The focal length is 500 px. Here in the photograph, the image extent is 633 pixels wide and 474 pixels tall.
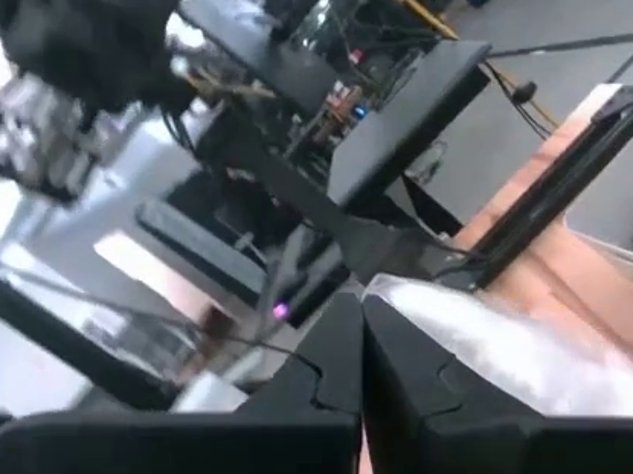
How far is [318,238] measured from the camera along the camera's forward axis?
1.198m

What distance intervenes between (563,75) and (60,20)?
3.530 meters

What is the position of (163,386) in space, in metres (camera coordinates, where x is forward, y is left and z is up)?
(0.688, 0.211, -0.207)

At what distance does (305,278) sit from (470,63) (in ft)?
1.868

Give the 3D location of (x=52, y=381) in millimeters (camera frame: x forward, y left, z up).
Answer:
(3914, 2089, -1147)

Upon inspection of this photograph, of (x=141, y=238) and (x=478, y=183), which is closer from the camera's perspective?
(x=478, y=183)

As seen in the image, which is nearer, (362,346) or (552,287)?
(362,346)

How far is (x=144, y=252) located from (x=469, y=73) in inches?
185.05

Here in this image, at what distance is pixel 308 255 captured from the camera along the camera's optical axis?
3.935 ft

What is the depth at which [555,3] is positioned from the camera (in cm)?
422.4

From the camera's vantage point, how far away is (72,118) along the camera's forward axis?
0.861ft

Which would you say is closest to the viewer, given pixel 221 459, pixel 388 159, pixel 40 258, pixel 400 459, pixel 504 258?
pixel 221 459

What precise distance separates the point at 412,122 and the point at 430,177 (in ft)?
9.682

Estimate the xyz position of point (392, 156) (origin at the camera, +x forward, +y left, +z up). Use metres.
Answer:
(0.978, -0.151, 0.160)

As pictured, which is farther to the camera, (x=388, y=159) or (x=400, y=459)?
(x=388, y=159)

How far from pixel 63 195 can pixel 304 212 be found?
389 millimetres

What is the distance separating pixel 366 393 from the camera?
0.088 meters

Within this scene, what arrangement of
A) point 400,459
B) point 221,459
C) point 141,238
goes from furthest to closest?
point 141,238, point 400,459, point 221,459

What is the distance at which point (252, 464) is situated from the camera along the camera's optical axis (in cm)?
3.4

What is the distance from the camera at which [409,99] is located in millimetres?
1122

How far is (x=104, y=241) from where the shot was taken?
4.945 meters

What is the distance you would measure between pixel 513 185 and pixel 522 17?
4841 mm

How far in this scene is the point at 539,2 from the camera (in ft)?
15.411
